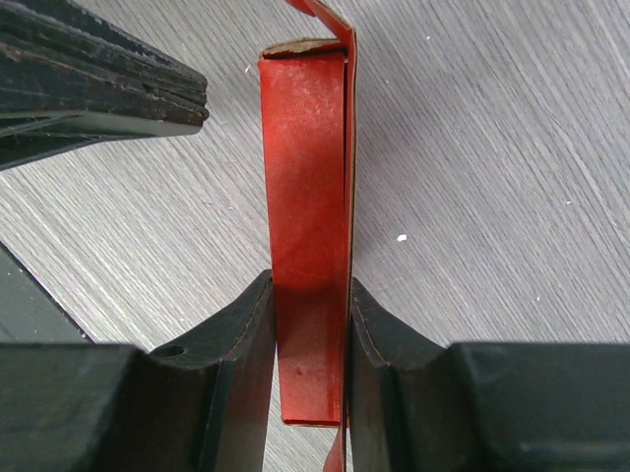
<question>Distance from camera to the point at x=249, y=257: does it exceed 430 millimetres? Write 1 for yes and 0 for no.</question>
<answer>0</answer>
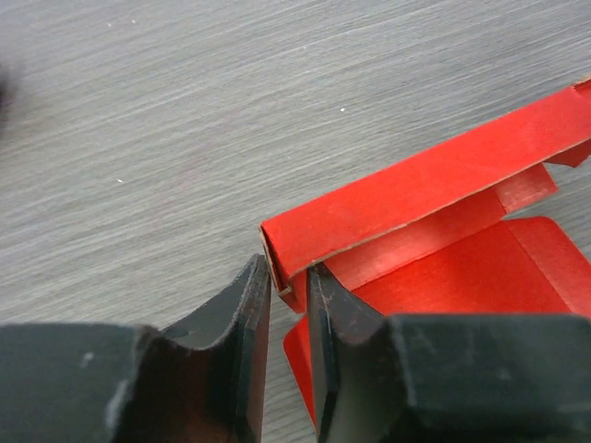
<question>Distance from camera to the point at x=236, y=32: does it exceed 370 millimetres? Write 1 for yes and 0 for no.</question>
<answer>0</answer>
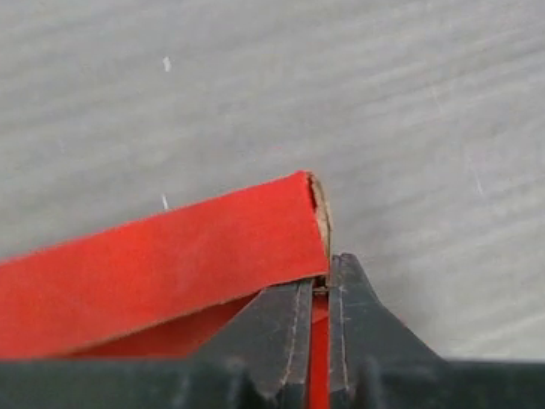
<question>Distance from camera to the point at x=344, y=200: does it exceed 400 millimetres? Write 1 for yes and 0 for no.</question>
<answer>0</answer>
